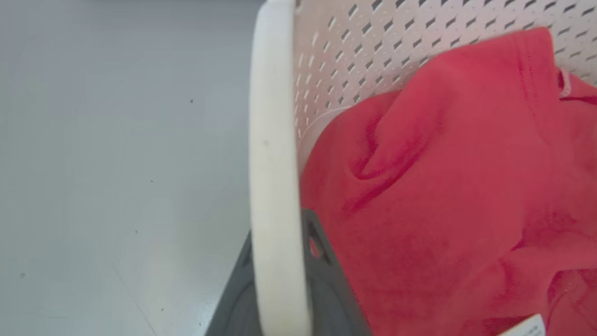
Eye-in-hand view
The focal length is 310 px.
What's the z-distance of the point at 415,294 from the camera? 159 millimeters
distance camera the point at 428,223 160 millimeters
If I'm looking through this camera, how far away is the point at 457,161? 162 millimeters
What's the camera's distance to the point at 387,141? 175 millimeters
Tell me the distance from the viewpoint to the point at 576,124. 183 millimeters
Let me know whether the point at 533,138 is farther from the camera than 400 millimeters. no
